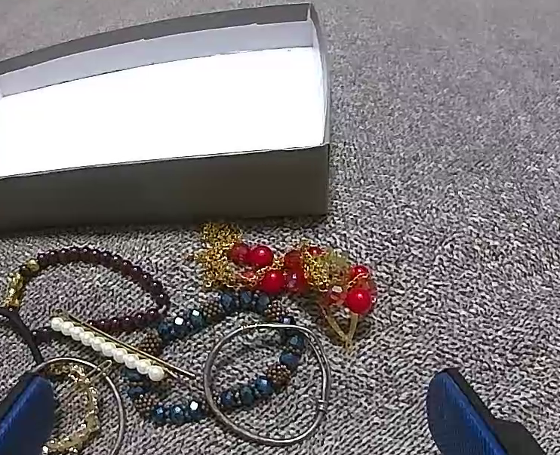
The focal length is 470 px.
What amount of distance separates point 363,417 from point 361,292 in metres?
0.046

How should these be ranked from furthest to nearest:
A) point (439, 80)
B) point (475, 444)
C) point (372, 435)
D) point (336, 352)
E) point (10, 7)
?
point (10, 7)
point (439, 80)
point (336, 352)
point (372, 435)
point (475, 444)

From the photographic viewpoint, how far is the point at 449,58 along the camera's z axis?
30.5 centimetres

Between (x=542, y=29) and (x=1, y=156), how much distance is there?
454 mm

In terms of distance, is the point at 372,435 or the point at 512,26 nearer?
the point at 372,435

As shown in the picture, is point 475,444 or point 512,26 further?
point 512,26

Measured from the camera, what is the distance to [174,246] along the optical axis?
0.642ft

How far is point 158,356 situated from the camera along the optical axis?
0.173m

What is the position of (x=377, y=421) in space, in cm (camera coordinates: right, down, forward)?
(3.6, 6.9, 15.4)

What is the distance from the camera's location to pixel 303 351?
17.1 centimetres

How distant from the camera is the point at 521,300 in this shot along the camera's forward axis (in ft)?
0.566

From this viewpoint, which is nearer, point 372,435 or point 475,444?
point 475,444

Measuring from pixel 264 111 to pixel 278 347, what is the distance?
151mm

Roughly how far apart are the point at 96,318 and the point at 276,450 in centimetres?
9.3

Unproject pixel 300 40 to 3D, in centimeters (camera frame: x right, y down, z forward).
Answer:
(1.7, -13.8, 32.4)

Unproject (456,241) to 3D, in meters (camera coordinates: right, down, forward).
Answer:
(0.075, 0.005, 0.188)

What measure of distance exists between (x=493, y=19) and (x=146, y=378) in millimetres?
401

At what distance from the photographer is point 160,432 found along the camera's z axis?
15.9 centimetres

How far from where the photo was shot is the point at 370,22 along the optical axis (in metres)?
0.365

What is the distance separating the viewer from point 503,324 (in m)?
0.167

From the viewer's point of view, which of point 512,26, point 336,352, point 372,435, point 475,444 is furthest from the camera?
point 512,26

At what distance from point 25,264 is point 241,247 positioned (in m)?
0.101

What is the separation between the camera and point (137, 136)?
26.9 centimetres
